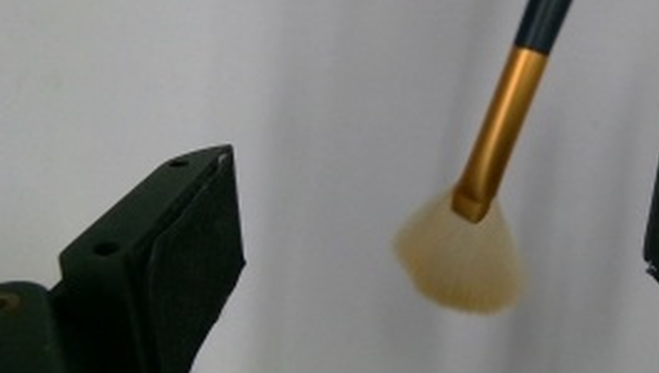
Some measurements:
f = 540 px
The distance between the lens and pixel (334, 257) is 19.1cm.
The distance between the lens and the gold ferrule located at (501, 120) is 8.8cm.
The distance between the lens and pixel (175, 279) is 8.0cm.
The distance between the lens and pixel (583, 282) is 15.8cm.
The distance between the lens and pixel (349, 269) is 18.9cm.
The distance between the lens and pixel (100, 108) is 23.0cm.
